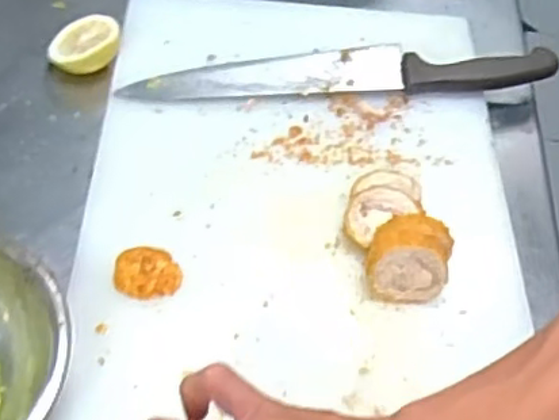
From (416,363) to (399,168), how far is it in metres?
0.161

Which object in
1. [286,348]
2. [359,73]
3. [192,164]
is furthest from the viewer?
[359,73]

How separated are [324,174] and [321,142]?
3.1 centimetres

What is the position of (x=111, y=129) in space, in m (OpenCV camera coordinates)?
(-0.131, -0.063, 0.616)

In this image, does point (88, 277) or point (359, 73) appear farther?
point (359, 73)

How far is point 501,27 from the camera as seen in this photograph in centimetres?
77.2

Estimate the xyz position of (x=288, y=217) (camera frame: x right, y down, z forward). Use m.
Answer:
(0.007, 0.005, 0.568)

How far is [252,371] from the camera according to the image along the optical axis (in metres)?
0.486

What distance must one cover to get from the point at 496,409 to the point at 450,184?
28.2 cm

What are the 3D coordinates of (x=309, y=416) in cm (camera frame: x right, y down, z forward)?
(1.4, 9.7, 37.1)

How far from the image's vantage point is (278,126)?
2.043ft

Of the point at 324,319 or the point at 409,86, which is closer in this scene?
the point at 324,319

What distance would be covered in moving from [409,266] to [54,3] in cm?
42.0

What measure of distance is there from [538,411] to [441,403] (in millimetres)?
43

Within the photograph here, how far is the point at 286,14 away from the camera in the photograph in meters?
0.705

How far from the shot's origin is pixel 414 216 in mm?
519

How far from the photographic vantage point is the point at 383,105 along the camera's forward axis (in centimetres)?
64.2

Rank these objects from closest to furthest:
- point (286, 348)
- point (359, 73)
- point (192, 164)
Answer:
point (286, 348), point (192, 164), point (359, 73)

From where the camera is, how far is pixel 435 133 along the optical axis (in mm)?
630

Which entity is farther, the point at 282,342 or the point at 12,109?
the point at 12,109

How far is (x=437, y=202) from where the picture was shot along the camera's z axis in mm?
595

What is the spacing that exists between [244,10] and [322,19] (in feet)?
0.234

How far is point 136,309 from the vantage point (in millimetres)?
505
